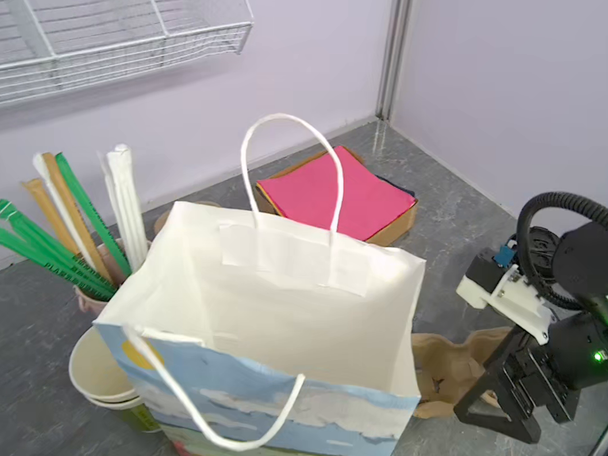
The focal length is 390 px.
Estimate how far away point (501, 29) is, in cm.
70.7
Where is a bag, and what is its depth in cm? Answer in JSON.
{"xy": [274, 294], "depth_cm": 36.4}
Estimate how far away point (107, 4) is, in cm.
49.8
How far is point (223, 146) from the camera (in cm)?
75.0
